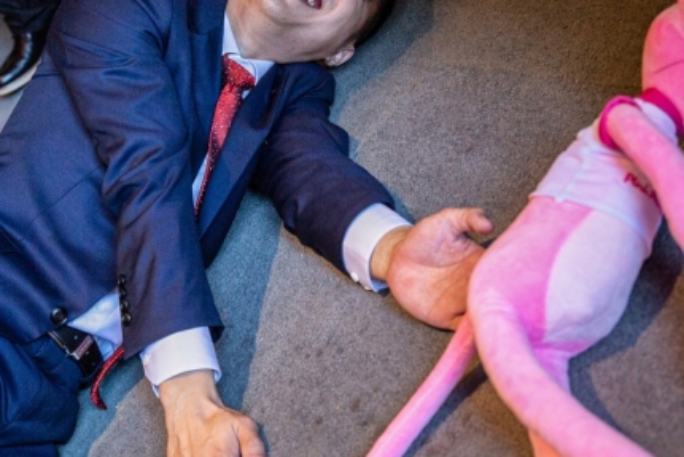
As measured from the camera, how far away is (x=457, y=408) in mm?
790

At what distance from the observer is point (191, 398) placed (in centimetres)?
88

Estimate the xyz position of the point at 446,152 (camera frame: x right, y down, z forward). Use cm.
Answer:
(15, -11, 103)

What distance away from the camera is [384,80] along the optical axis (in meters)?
1.20

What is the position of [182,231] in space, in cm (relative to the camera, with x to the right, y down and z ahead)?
(-21, 0, 93)

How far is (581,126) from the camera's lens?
3.06ft

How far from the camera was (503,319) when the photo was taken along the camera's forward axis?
2.22ft

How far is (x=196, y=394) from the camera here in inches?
34.7

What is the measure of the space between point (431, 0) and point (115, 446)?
0.88 m

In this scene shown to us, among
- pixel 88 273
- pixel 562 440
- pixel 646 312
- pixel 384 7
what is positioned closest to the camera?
pixel 562 440

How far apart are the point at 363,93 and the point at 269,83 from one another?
17cm

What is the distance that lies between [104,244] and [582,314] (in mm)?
644

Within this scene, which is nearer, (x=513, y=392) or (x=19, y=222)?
(x=513, y=392)

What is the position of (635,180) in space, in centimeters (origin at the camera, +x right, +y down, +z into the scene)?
(29, -5, 73)

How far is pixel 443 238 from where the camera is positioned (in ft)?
2.71

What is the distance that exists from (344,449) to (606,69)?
0.59 metres

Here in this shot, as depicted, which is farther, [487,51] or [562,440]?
[487,51]

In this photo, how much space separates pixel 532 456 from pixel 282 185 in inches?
20.0

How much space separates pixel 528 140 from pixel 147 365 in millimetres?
574

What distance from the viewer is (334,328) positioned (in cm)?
94

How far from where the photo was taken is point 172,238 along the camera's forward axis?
36.5 inches

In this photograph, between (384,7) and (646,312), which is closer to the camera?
(646,312)

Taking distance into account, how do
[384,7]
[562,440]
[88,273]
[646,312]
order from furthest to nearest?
[384,7], [88,273], [646,312], [562,440]
